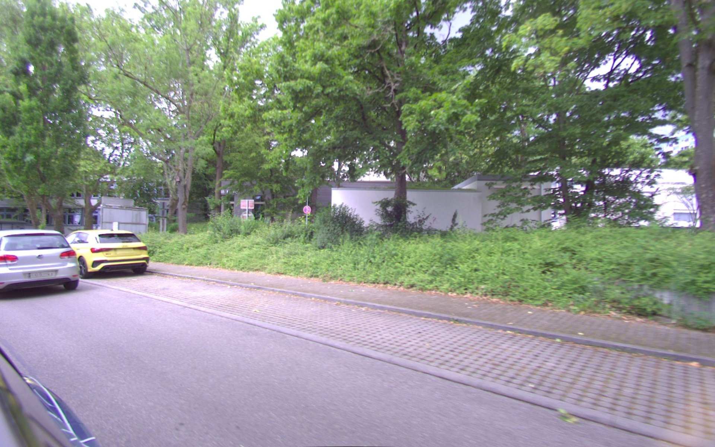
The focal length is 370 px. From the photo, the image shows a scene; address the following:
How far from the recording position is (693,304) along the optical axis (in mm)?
5021

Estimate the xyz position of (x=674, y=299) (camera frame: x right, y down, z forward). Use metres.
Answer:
(4.62, 1.07, 5.32)

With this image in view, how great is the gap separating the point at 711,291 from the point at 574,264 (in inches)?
96.5

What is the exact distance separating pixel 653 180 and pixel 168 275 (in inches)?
535

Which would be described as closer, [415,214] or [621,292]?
[621,292]

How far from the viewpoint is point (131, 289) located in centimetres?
865

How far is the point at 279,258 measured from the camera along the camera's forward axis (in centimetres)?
1202

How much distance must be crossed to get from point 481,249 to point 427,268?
1.36 meters

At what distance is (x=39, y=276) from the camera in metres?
7.68

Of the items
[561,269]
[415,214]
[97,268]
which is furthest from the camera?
[415,214]

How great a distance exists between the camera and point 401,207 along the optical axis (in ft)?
46.1

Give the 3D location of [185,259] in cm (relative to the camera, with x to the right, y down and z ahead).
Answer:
(-655, 140, 1458)

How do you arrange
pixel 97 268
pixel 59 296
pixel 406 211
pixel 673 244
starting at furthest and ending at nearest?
pixel 406 211 > pixel 97 268 > pixel 59 296 > pixel 673 244

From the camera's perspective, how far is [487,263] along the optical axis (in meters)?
7.94

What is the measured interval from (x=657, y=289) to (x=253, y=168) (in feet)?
91.8

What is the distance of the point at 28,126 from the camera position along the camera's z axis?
46.8 ft

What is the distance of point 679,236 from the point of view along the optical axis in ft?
20.2

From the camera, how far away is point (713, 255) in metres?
5.13

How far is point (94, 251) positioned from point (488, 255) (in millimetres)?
10728

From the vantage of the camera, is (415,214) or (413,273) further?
(415,214)

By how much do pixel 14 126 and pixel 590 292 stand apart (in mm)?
20482

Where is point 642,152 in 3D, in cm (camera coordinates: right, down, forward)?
(890, -206, 1138)

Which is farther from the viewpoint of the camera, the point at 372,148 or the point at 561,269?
the point at 372,148
